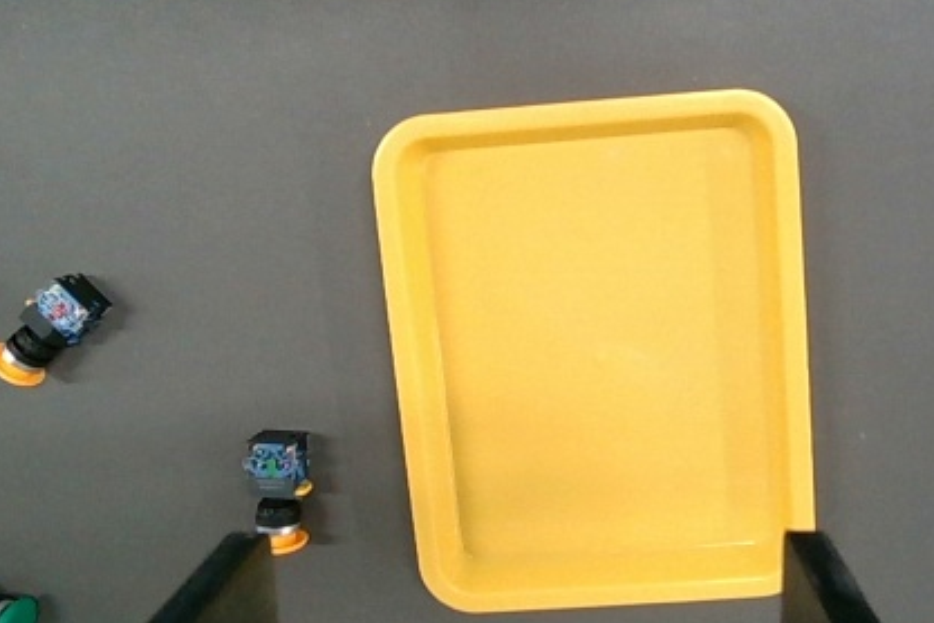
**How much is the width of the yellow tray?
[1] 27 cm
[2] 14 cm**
1

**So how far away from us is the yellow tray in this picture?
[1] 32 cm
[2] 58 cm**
2

